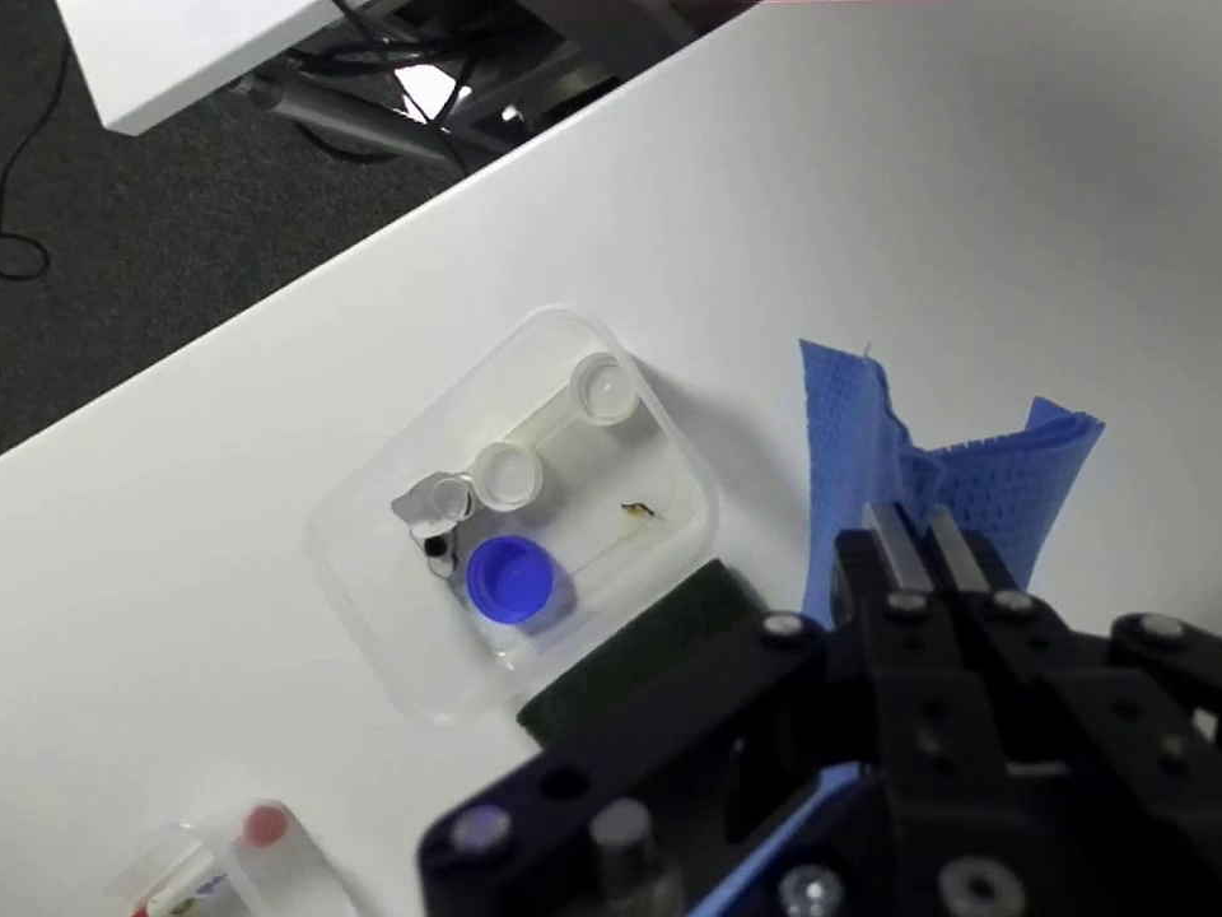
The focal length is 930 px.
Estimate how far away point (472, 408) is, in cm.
41.6
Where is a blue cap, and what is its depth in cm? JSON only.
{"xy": [509, 564], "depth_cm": 41.7}
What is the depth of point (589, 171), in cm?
39.0
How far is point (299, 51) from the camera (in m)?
0.901
